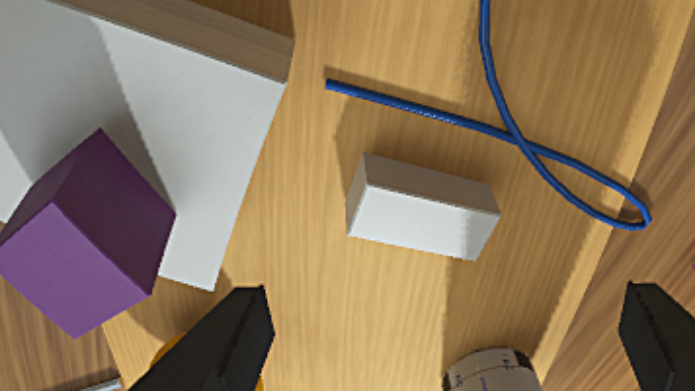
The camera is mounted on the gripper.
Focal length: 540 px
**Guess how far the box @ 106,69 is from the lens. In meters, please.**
about 0.143m

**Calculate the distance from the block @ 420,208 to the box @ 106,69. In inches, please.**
about 4.6in

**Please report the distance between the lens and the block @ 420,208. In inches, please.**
about 7.6in

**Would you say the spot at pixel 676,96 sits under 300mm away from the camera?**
yes

